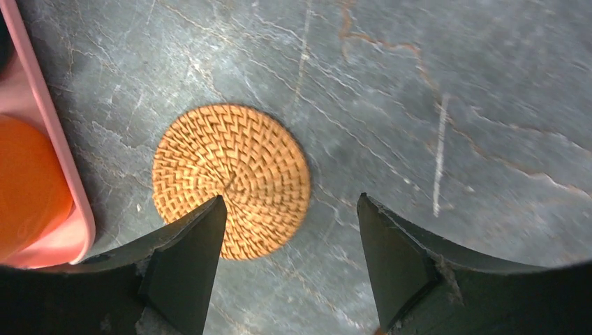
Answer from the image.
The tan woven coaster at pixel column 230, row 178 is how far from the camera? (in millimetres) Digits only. 178
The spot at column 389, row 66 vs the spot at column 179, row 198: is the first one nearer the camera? Yes.
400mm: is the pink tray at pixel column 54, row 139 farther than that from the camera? No.
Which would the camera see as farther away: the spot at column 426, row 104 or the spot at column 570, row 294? spot at column 426, row 104
